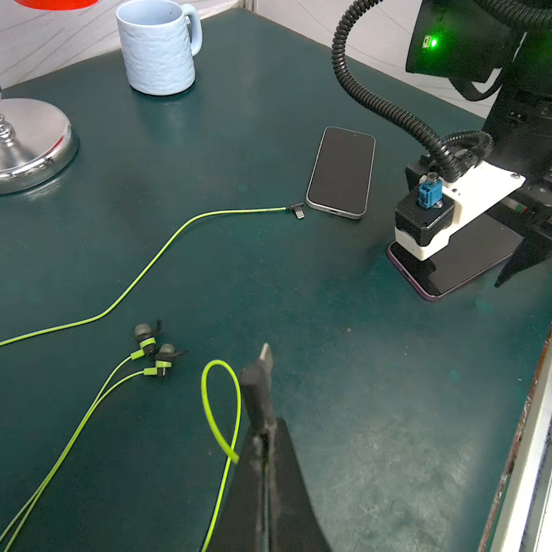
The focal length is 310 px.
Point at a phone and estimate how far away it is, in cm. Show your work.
Location: (337, 194)
Edges: (314, 165), (370, 179)
Apparent size = √((370 - 314)² + (179 - 165)²) = 58 px
Physical size ≈ 7.2 cm
Distance from the camera = focal length × physical size / apparent size = 310 × 7.2 / 58 = 38.5 cm
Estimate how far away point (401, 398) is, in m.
0.253
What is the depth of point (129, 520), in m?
0.201
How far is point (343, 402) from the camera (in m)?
0.249
